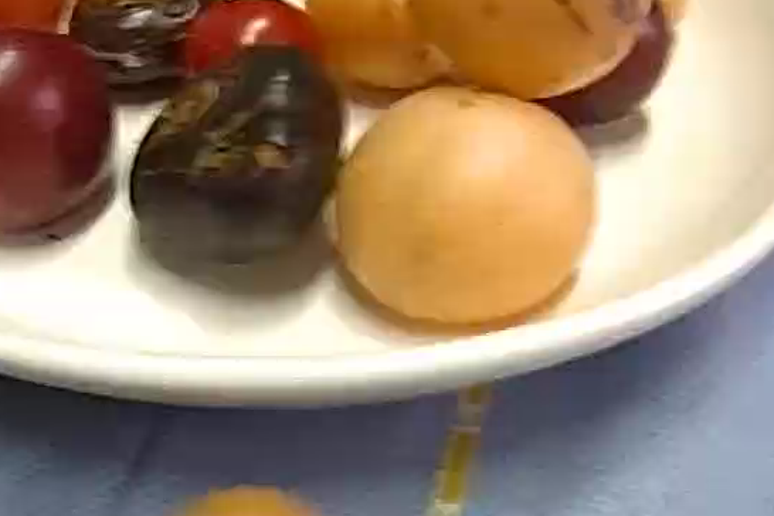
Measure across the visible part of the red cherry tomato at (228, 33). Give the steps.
Actual size: about 2.8 cm
Edge pixels: (182, 40), (311, 21)
Size in pixels = sqrt((311 - 182)^2 + (40 - 21)^2) = 130 px
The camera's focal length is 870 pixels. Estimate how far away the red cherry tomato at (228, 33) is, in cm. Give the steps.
Distance from the camera = focal length * actual size / size in pixels = 870 * 2.8 / 130 = 18.7 cm
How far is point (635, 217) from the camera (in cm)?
16.8
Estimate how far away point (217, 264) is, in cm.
16.4
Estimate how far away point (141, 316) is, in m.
0.157
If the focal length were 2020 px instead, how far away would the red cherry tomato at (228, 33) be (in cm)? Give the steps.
Distance from the camera = focal length * actual size / size in pixels = 2020 * 2.8 / 130 = 43.5 cm
